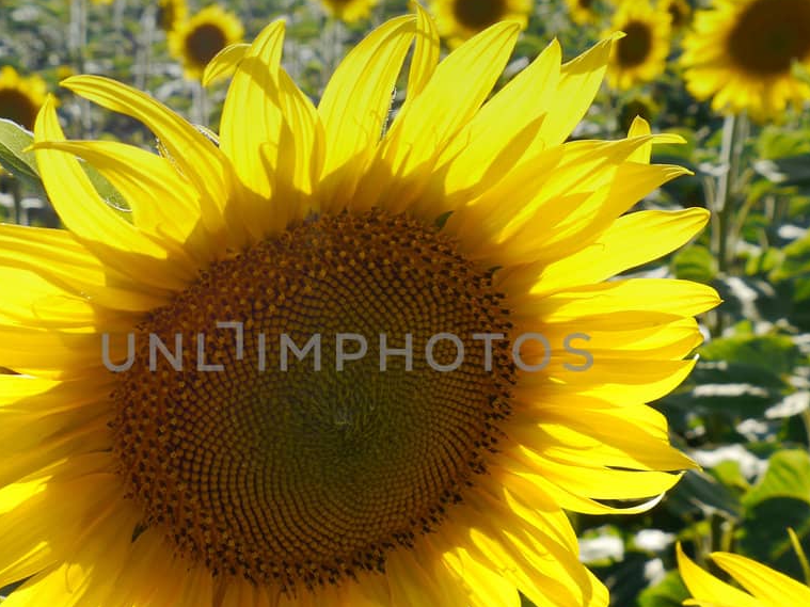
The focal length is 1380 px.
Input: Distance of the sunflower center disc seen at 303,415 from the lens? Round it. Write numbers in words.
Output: thirty-eight centimetres
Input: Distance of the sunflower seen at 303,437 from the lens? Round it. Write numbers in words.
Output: thirty-eight centimetres
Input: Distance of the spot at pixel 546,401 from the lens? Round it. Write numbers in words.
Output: forty centimetres
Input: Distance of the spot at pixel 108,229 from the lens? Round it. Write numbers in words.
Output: thirty-five centimetres
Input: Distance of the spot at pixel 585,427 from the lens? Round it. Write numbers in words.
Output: forty centimetres
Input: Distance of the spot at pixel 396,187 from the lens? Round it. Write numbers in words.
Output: thirty-eight centimetres
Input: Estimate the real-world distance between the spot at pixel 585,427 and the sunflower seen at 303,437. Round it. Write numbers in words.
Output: eight centimetres
